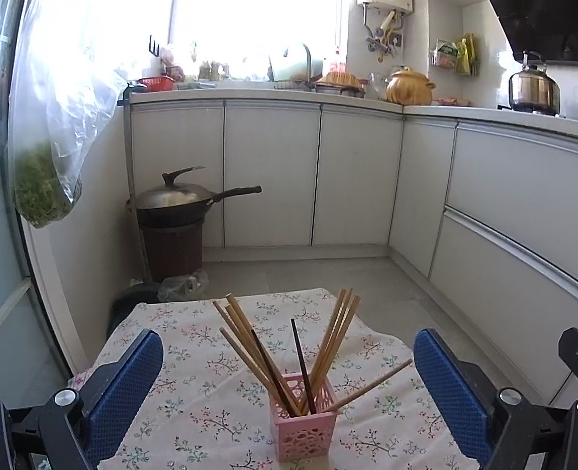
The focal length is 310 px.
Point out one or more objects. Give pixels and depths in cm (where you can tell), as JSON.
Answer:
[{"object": "floral cloth", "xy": [209, 466], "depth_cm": 30.7}, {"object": "pink perforated holder", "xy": [303, 415]}, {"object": "lidded wok", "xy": [179, 201], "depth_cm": 98.9}]

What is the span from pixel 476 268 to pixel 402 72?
94.1 centimetres

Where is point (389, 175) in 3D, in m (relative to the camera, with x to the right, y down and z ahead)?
(0.475, -0.286, 1.403)

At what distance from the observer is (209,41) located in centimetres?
158.4

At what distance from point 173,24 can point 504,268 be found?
2.115 meters

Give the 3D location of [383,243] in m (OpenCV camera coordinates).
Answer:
(0.483, 0.042, 1.543)

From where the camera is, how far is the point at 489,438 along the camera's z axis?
0.056m

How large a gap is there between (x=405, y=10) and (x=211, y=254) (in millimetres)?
1847

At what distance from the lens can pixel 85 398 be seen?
6.6cm

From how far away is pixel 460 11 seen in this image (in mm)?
1328

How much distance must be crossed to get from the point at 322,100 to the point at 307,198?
439 millimetres

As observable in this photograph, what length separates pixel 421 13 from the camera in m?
1.385

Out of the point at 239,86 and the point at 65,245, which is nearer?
the point at 65,245

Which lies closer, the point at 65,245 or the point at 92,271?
the point at 65,245

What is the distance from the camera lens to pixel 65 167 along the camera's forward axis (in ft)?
0.922

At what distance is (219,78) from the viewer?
5.406 feet

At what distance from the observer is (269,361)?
1.110 ft

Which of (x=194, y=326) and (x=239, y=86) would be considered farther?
(x=239, y=86)
